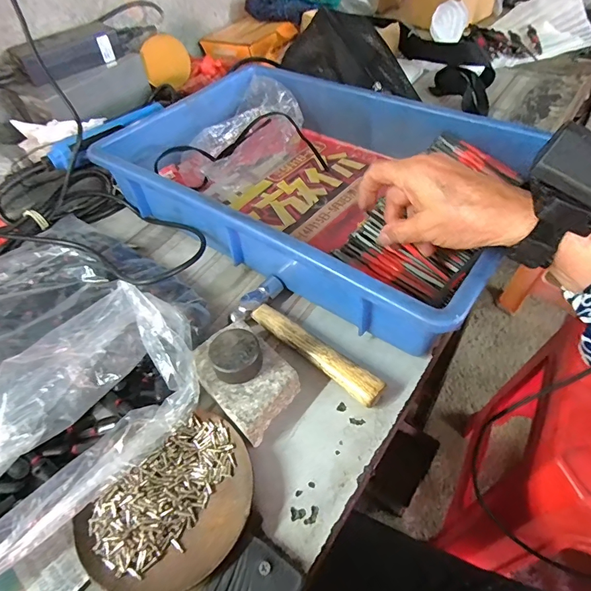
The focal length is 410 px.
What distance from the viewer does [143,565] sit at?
24.8 cm

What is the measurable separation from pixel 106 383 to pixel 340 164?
393mm

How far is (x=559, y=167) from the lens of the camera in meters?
0.236

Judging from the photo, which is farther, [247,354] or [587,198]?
[247,354]

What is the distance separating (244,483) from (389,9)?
1.101 metres

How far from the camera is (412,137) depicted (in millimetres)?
502

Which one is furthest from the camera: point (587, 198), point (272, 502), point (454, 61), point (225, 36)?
point (225, 36)

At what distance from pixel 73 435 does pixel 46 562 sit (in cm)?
8.5

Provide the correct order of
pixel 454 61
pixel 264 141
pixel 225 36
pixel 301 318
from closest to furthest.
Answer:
pixel 301 318 < pixel 264 141 < pixel 454 61 < pixel 225 36

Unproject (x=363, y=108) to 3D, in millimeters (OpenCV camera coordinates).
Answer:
(86, -239, 520)

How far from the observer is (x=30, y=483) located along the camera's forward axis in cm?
28.8

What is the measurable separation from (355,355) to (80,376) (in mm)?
216

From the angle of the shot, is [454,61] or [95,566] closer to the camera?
[95,566]

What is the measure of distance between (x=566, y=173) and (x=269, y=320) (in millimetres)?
238

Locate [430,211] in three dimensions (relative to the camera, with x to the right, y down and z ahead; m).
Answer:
(0.098, -0.061, 0.298)

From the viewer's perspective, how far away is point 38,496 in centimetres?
26.1

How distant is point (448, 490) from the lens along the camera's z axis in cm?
88.3

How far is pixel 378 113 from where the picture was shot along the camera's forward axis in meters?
0.512

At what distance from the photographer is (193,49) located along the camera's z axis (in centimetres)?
74.6

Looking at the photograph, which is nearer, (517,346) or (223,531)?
(223,531)

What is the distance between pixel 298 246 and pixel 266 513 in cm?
19.5

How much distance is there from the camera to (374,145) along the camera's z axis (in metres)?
0.541

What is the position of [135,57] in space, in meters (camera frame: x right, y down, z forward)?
(-0.230, -0.343, 0.586)
